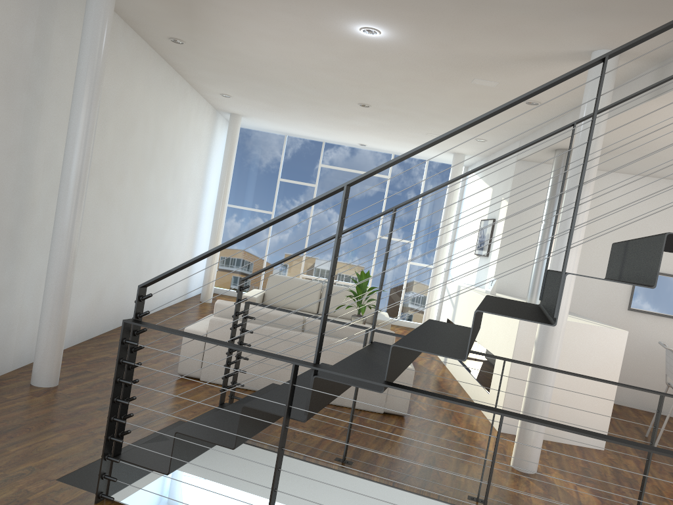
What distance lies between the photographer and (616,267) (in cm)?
238

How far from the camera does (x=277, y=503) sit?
8141 mm

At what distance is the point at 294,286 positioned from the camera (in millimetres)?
6667

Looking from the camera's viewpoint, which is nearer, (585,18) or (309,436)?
(585,18)

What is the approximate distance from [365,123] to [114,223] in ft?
9.89

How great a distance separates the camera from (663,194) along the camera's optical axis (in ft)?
18.1

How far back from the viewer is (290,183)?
837 cm

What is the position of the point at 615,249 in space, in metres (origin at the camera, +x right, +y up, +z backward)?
(1.18, 0.08, -2.47)

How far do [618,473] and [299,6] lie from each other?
340cm

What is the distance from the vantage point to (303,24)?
3638 millimetres

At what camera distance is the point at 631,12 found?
271cm

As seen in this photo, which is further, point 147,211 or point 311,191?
point 311,191

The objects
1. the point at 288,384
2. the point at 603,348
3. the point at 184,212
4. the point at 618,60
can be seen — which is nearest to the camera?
the point at 288,384

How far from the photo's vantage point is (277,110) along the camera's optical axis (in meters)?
6.59

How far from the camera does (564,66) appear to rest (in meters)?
3.56

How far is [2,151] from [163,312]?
11.1ft

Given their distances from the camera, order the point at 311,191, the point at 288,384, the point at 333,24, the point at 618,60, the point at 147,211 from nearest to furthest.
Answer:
1. the point at 288,384
2. the point at 618,60
3. the point at 333,24
4. the point at 147,211
5. the point at 311,191

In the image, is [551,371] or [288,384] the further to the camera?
[551,371]

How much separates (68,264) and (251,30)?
1945mm

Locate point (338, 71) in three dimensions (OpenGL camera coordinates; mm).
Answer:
(13, 1534, -4553)

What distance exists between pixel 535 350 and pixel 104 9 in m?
3.09

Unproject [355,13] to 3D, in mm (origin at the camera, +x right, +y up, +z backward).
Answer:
(110, 1442, -3306)

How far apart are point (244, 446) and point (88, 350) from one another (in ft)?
5.89
